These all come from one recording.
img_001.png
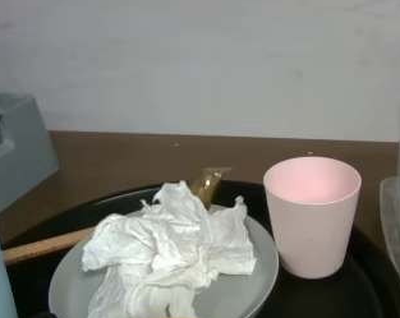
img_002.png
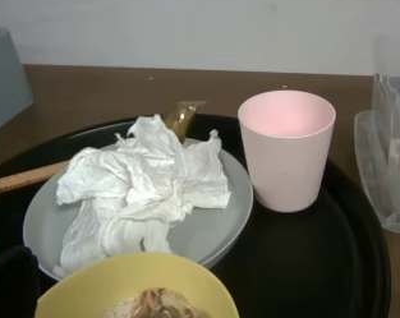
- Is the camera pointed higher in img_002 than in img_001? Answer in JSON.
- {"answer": "no"}
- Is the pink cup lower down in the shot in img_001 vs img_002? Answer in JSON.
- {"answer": "yes"}
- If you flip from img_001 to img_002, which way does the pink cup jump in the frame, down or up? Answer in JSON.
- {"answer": "up"}
